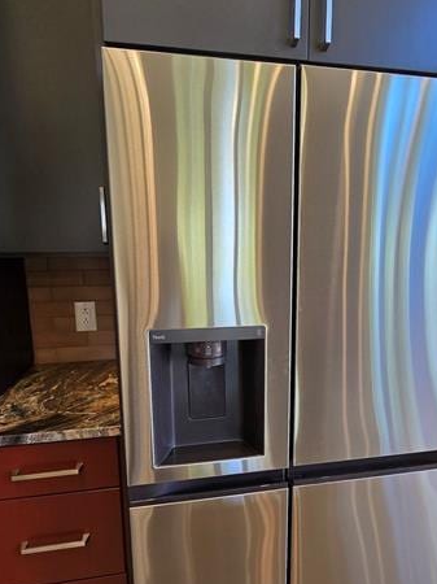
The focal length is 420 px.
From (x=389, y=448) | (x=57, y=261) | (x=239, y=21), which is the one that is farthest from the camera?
(x=57, y=261)

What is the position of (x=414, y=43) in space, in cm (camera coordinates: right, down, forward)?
(47, -58, 97)

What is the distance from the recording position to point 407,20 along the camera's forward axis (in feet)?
3.14

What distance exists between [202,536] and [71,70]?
138 centimetres

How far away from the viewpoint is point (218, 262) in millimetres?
948

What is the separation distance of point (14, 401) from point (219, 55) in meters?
1.23

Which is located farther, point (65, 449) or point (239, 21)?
point (65, 449)

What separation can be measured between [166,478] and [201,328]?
0.37 meters

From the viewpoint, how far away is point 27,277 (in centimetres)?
177

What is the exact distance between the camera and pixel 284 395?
1021 millimetres

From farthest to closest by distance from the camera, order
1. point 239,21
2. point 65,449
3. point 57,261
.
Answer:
point 57,261, point 65,449, point 239,21

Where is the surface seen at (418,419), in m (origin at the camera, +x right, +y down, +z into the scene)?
(0.55, 0.35, 1.08)

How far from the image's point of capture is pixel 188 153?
0.91 meters

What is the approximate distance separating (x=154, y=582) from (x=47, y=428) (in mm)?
525

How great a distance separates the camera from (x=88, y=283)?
70.8 inches

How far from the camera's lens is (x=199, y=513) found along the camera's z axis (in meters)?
1.03

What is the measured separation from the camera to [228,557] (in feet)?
3.46

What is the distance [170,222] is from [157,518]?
703 millimetres

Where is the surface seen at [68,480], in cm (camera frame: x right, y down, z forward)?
(-45, 58, 132)

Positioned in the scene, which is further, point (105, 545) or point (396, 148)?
point (105, 545)

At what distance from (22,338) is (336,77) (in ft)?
4.73

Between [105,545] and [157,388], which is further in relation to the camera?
[105,545]

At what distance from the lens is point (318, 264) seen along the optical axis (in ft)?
3.24
